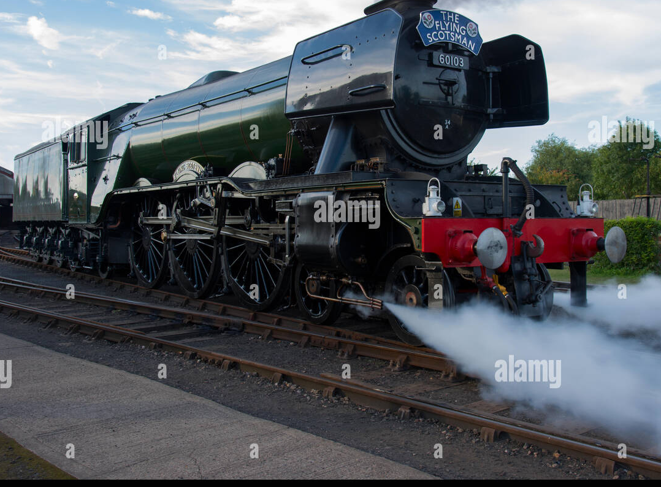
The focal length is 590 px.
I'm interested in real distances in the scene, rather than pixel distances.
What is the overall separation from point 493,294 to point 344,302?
5.31ft

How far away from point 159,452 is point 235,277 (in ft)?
17.9

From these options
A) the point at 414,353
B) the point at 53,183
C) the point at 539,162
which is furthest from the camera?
the point at 539,162

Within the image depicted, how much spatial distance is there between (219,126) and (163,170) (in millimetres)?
2355

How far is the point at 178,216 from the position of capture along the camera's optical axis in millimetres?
9712

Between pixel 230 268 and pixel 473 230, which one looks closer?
pixel 473 230

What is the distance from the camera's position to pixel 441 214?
5.09m

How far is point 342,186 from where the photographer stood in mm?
5758

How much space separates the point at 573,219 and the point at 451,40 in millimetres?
2219

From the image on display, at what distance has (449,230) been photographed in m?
5.03

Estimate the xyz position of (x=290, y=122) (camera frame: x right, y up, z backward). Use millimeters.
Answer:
(-481, 1472, -7260)

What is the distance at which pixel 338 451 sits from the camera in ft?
11.7

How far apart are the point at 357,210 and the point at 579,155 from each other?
76145mm

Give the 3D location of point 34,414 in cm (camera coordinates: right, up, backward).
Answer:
(-216, -125, -441)

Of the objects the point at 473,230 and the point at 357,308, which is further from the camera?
the point at 357,308

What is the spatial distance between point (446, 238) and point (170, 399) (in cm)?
260

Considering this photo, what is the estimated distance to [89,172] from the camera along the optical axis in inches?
505

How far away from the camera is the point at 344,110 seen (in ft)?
19.9

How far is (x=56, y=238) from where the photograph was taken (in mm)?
15873

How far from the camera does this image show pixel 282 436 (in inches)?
151

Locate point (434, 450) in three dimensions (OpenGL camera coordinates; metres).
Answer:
(0.64, -1.28, -3.66)

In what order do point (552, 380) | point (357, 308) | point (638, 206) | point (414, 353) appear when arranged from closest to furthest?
point (552, 380) < point (414, 353) < point (357, 308) < point (638, 206)

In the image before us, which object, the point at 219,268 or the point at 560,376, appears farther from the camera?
the point at 219,268
